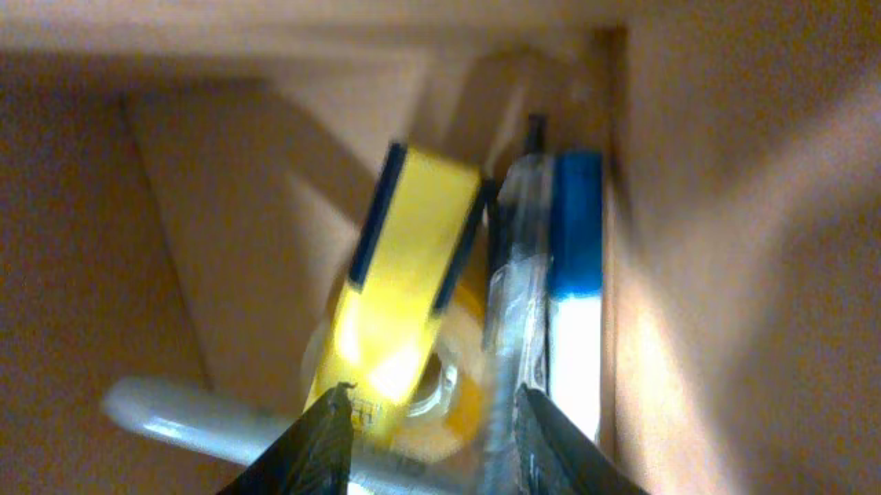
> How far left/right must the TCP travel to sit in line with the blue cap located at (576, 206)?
My estimate is 3.5cm right.
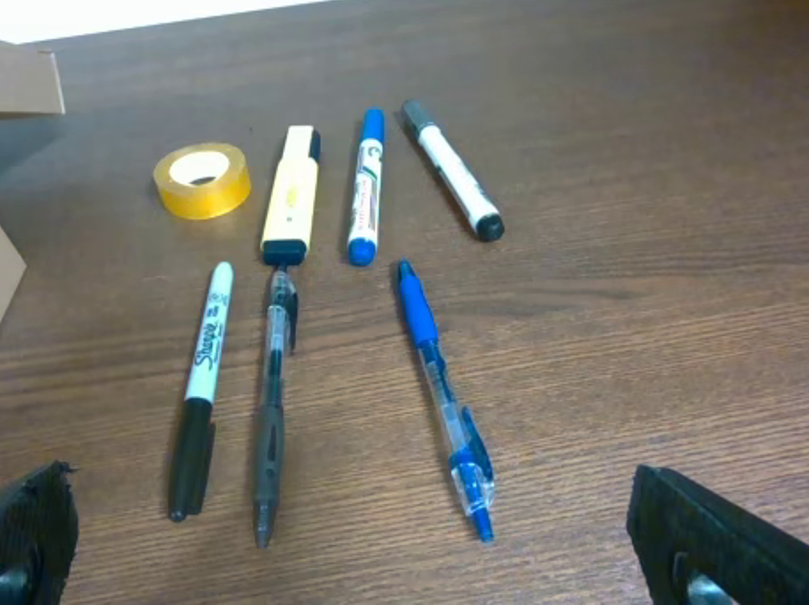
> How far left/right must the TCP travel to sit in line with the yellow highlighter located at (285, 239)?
My estimate is 4.0cm left.
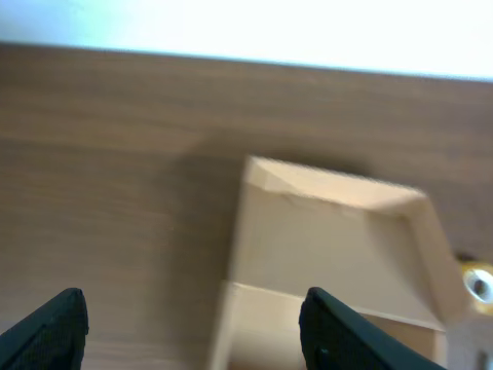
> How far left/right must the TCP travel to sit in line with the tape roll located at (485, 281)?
My estimate is 33.2cm right.
